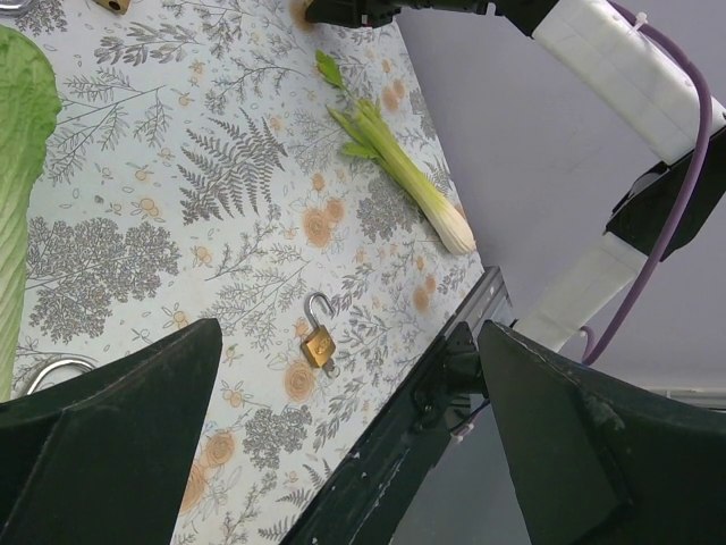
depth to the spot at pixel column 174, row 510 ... 114mm
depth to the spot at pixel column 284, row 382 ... 442mm
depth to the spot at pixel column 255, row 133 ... 461mm
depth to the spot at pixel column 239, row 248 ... 427mm
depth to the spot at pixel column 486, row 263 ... 885mm
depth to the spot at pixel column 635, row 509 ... 69mm
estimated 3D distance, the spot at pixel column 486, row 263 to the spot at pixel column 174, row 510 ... 835mm
